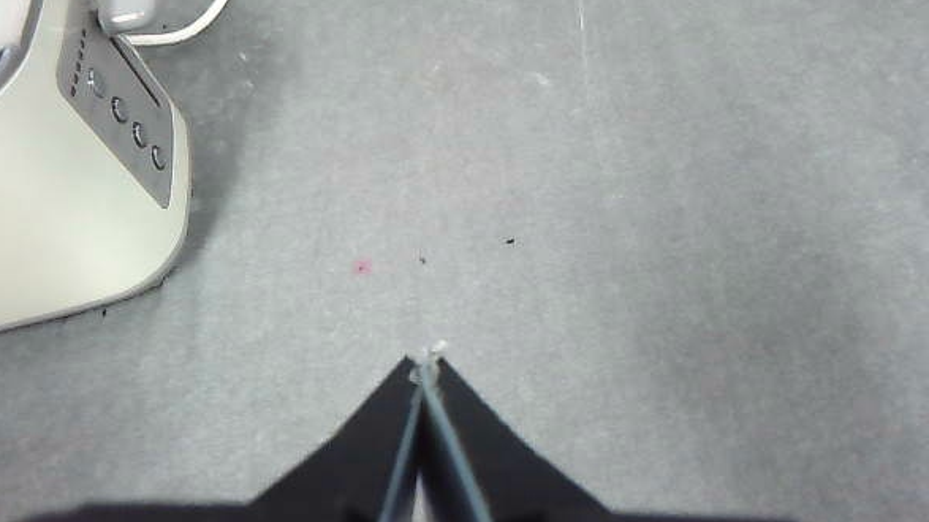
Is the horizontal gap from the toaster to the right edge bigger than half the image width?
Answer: yes
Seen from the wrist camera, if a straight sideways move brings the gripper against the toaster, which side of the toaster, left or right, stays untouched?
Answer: left
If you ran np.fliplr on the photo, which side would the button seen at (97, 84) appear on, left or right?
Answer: right
